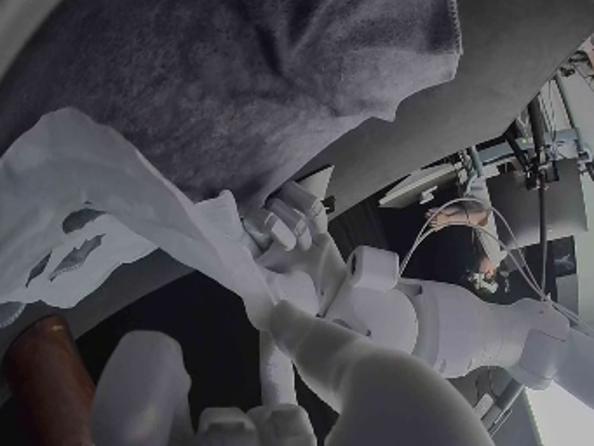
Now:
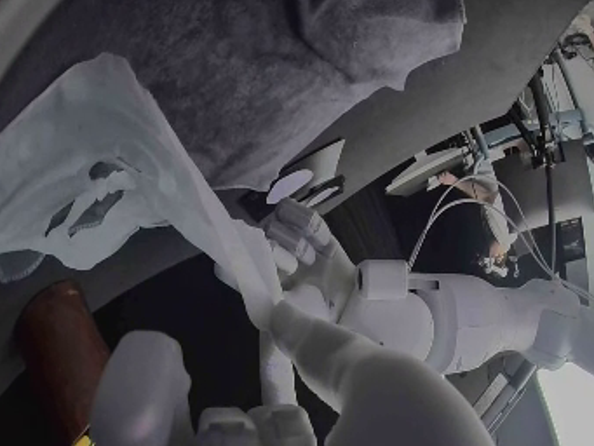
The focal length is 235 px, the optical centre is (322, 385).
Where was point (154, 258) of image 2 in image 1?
[139, 284]
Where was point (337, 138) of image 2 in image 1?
[325, 165]
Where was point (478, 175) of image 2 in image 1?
[471, 191]
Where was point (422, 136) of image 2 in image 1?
[415, 158]
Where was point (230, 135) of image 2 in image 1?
[211, 171]
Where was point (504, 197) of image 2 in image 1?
[496, 219]
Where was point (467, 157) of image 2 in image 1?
[461, 173]
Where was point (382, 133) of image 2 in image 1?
[373, 157]
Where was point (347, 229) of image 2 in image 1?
[339, 238]
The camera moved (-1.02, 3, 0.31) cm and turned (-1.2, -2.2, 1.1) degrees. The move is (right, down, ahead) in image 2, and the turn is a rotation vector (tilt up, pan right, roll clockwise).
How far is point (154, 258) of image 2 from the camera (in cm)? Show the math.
Match in image 1: (139, 284)
Lens distortion: too large to triangulate
Estimated depth ≈ 26.4 cm
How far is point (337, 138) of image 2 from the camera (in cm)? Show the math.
Match in image 1: (325, 165)
Lens distortion: too large to triangulate
Estimated depth ≈ 26.5 cm
